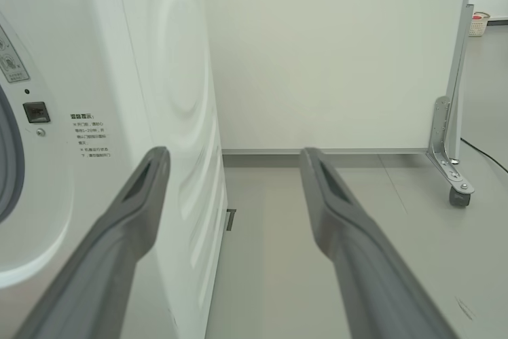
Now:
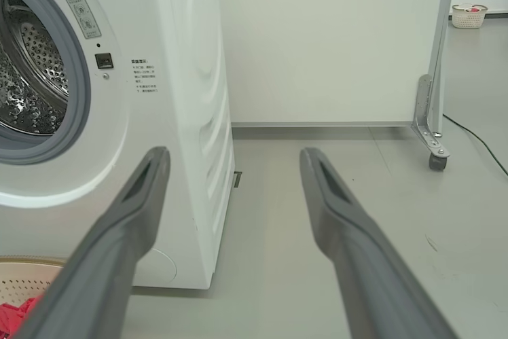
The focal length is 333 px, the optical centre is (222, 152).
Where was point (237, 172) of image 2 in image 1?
[230, 210]
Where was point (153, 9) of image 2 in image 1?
[97, 44]
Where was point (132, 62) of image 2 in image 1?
[72, 117]
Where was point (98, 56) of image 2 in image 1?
[28, 106]
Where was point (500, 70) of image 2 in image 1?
out of view
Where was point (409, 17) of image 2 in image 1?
[425, 32]
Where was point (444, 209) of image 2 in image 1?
[473, 259]
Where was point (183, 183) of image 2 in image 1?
[153, 268]
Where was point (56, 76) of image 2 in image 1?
hidden
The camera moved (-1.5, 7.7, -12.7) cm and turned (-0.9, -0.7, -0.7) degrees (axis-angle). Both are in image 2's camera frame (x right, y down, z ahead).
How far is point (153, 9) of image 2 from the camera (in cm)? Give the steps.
In image 1: (97, 44)
Lens distortion: small
Corrected for the turn = (97, 44) rotated by (0.9, 0.7, 0.7) degrees = (102, 37)
Parallax in x = 102 - 153 = -51 px
Pixels from centre = 102 - 222 = -120 px
Depth = (focal length · move right - pixels from centre · move ahead) / parallax = (333 · (-1.5) - (-120) · (-12.7)) / (-51) = (-499.5 - 1524) / (-51) = -2023.5 / (-51) = 39.7 cm
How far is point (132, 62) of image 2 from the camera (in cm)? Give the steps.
In image 1: (72, 117)
Lens distortion: small
Corrected for the turn = (72, 117) rotated by (0.9, 0.7, 0.7) degrees = (77, 110)
Parallax in x = 77 - 132 = -55 px
Pixels from centre = 77 - 222 = -145 px
Depth = (focal length · move right - pixels from centre · move ahead) / parallax = (333 · (-1.5) - (-145) · (-12.7)) / (-55) = (-499.5 - 1841.5) / (-55) = -2341 / (-55) = 42.6 cm
